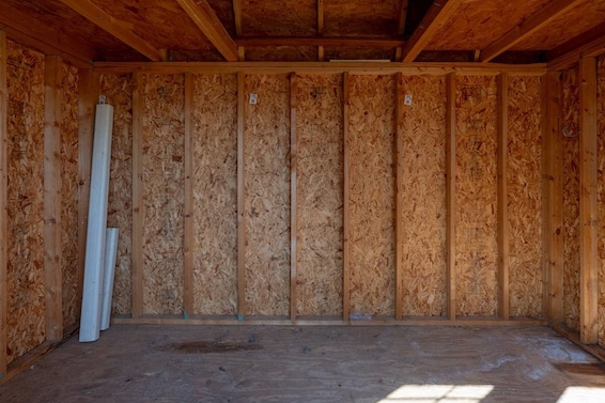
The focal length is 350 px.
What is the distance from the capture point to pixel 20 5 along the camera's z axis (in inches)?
111

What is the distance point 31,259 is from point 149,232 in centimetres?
108

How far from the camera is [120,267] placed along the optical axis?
4.06 meters

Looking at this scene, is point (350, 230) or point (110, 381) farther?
point (350, 230)

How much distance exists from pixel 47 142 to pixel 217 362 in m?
2.67

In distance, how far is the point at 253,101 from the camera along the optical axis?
13.0ft

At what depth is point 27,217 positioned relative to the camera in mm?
3235

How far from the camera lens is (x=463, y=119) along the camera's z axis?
4.01m

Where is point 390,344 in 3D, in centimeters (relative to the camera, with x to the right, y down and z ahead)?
(87, 141, 350)

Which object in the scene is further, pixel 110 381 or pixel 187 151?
pixel 187 151

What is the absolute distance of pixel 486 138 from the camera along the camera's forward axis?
13.2 ft

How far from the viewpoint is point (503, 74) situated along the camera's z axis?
391 cm

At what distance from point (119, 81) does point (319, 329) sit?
3.60 metres

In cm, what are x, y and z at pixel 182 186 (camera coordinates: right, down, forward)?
(-138, -18, 402)

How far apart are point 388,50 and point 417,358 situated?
329 cm

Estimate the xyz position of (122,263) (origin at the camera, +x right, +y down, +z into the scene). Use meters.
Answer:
(-2.08, 0.71, 4.06)

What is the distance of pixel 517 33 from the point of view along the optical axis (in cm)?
324

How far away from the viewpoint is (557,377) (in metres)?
2.92

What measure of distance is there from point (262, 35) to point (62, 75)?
2129 millimetres

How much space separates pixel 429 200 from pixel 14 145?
4.15 m

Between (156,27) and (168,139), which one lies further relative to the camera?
(168,139)
